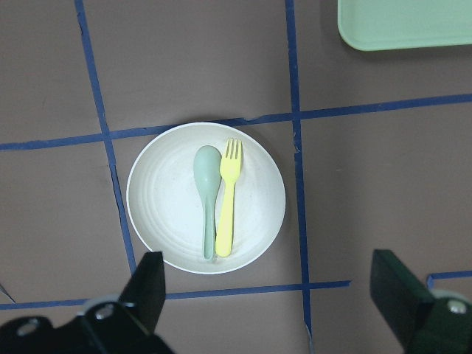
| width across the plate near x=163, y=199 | 19.9 centimeters |
